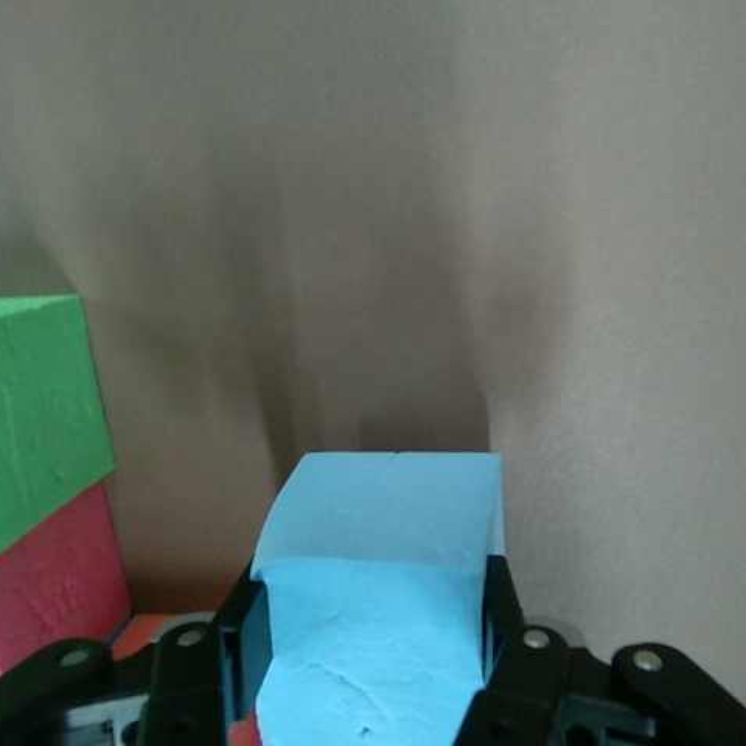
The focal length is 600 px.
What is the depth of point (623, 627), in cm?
21.1
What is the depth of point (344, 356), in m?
0.192
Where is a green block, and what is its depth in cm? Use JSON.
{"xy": [13, 442], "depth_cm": 16.5}
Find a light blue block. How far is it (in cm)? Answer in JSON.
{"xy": [375, 547], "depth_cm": 13.4}
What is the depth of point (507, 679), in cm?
9.8
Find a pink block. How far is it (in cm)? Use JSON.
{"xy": [58, 586], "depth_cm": 19.2}
